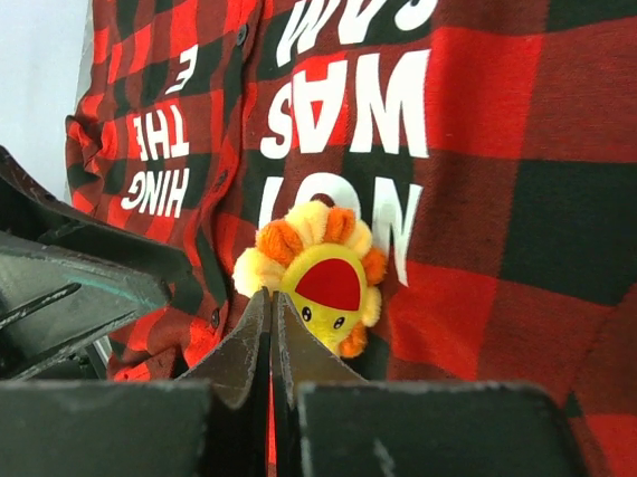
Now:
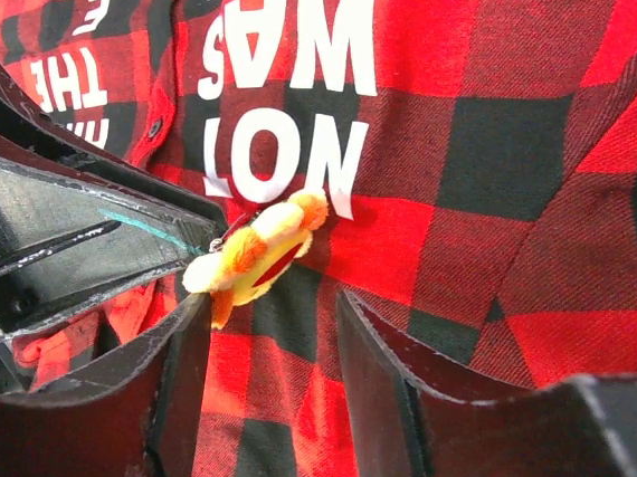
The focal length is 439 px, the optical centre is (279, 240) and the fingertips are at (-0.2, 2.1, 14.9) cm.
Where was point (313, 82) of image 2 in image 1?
[371, 146]
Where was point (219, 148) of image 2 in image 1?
[280, 206]
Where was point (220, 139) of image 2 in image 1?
[282, 198]
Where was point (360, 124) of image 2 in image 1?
[416, 187]
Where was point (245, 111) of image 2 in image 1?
[307, 174]
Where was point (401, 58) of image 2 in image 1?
[455, 119]
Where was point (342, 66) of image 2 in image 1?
[396, 129]
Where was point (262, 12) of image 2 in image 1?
[325, 82]
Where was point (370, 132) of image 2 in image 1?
[423, 195]
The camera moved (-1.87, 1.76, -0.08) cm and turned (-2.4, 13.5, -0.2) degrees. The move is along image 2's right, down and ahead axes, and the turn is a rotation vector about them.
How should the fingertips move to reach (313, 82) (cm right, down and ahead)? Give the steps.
In image 1: (371, 146)
Lens distortion: small
Corrected for the turn = (371, 146) rotated by (2.4, -13.5, 0.2) degrees = (267, 129)
Parallax in y = 129 - 82 = 47 px
Pixels from centre = 129 - 240 = -111 px
Depth = (focal length * move down - pixels from centre * move ahead) / parallax = (439 * 1.76 - (-111) * (-0.08)) / 47 = (772.64 - 8.88) / 47 = 763.76 / 47 = 16.3 cm
Right of the camera = (x - centre x) * depth / focal length = (313 - 279) * 16.3 / 439 = 1.3 cm
Down from the camera = (y - centre y) * depth / focal length = (82 - 240) * 16.3 / 439 = -5.9 cm
Offset = (right, down, depth) - fingertips = (1.3, -5.9, 16.3) - (-0.2, 2.1, 14.9) = (1.5, -8.0, 1.4) cm
Would closing now pinch that exact spot? no
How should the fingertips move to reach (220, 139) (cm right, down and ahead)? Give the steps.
In image 1: (282, 198)
Lens distortion: small
Corrected for the turn = (282, 198) rotated by (2.4, -13.5, 0.2) degrees = (177, 178)
Parallax in x = 177 - 220 = -43 px
Pixels from centre = 177 - 279 = -102 px
Depth = (focal length * move right - pixels from centre * move ahead) / parallax = (439 * (-1.87) - (-102) * (-0.08)) / (-43) = (-820.93 - 8.16) / (-43) = -829.09 / (-43) = 19.3 cm
Right of the camera = (x - centre x) * depth / focal length = (220 - 279) * 19.3 / 439 = -2.6 cm
Down from the camera = (y - centre y) * depth / focal length = (139 - 240) * 19.3 / 439 = -4.4 cm
Offset = (right, down, depth) - fingertips = (-2.6, -4.4, 19.3) - (-0.2, 2.1, 14.9) = (-2.4, -6.5, 4.4) cm
Would closing now pinch that exact spot? no
